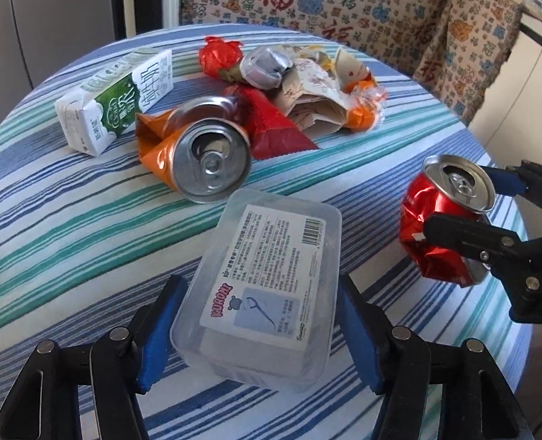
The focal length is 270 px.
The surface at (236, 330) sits 9 cm from the camera.
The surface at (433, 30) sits 72 cm from the camera.
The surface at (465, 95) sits 72 cm from the camera.
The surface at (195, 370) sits 11 cm from the camera.
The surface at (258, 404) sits 11 cm from the camera.
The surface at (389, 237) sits 18 cm from the camera.
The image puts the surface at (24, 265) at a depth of 11 cm.
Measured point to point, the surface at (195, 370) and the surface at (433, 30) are 120 cm apart.
